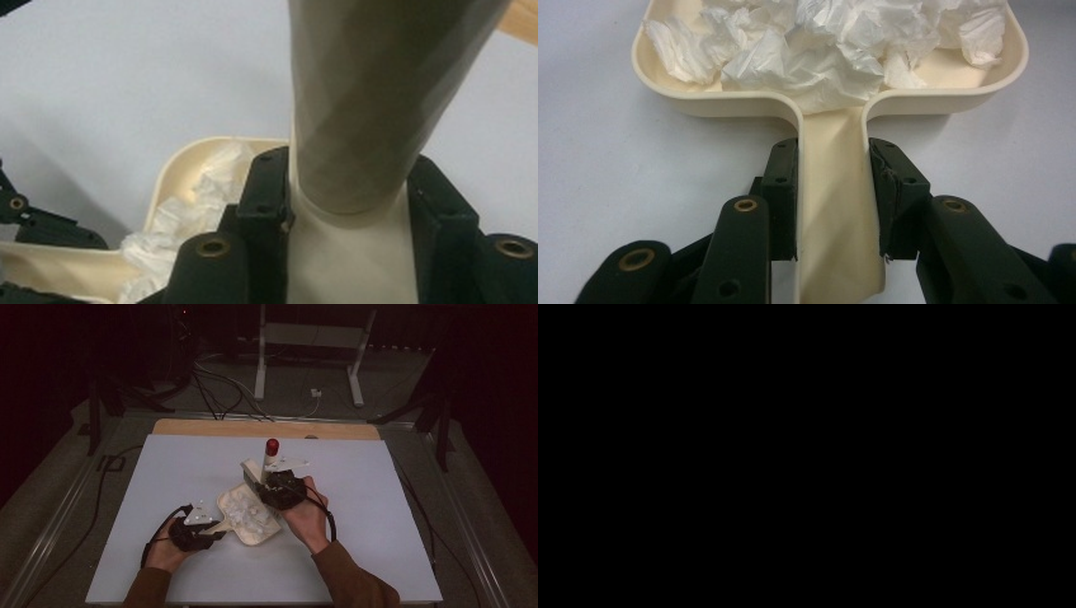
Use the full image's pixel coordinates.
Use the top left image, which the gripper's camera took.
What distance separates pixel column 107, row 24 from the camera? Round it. 15 inches.
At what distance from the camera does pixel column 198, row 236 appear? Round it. 3 inches.
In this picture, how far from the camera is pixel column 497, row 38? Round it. 13 inches.
